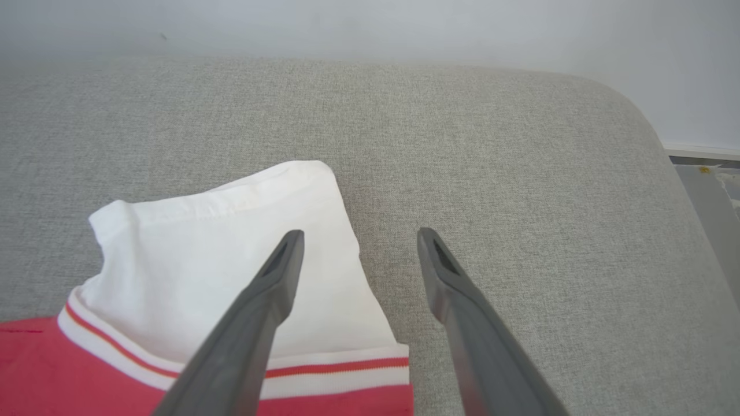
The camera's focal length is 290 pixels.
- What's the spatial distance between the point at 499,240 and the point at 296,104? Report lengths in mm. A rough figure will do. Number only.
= 170
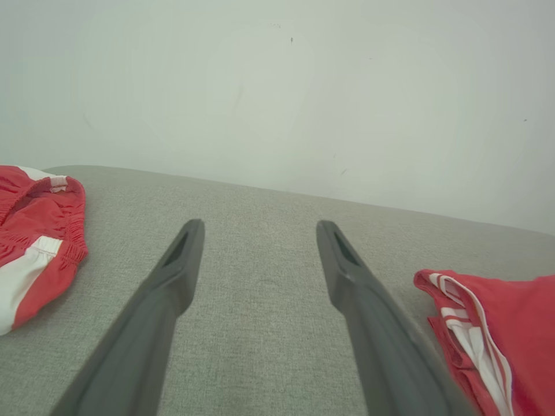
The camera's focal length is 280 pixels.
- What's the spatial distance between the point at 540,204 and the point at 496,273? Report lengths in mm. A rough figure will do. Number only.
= 601
